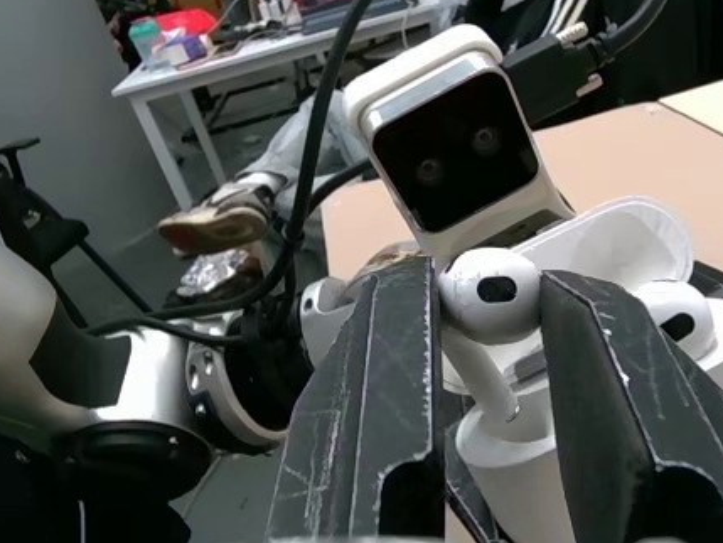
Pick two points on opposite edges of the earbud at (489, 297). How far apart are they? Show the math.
True size ~ 1.5 cm
Edge pixels: (489, 248), (489, 344)
Size in the image = 344 - 248 = 96 px
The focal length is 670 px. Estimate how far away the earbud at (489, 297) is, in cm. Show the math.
Distance = focal length * true size / size in the image = 670 * 1.5 / 96 = 10.5 cm
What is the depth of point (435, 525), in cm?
6.2
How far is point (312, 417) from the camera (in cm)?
6.4
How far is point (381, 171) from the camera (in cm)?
18.8
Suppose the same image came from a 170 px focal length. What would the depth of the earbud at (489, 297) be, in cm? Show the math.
Distance = focal length * true size / size in the image = 170 * 1.5 / 96 = 2.7 cm
